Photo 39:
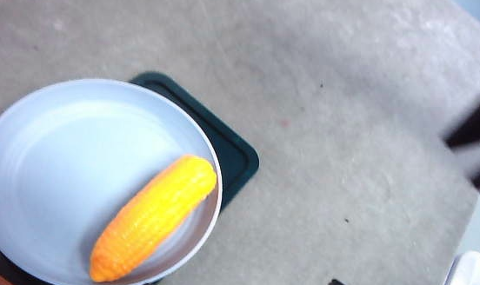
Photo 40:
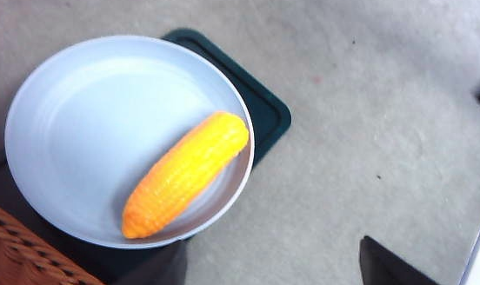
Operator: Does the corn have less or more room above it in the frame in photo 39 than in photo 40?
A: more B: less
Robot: A
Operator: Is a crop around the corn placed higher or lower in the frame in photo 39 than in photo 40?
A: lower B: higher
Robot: A
